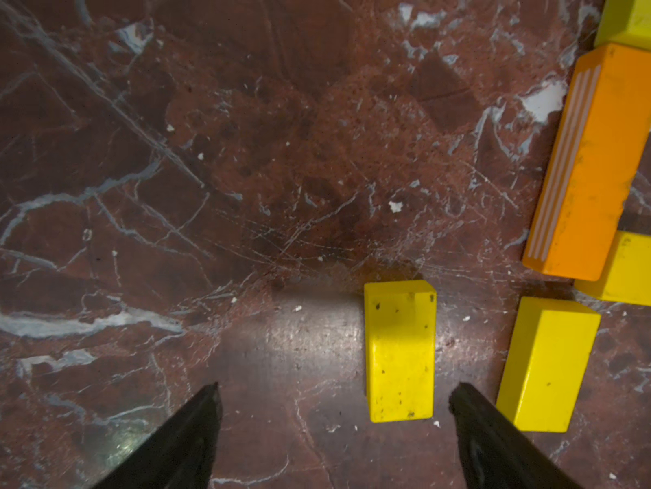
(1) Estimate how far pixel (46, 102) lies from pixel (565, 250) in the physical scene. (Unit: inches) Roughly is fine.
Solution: Somewhere around 9in.
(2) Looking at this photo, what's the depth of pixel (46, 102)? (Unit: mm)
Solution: Somewhere near 115mm.
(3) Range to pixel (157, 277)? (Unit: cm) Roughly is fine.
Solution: Approximately 13cm.
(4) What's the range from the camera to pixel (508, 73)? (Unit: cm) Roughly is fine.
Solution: Estimated at 11cm.
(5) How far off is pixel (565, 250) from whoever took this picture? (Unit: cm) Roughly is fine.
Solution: It's 11cm away.
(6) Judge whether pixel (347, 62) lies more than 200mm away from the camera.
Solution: No
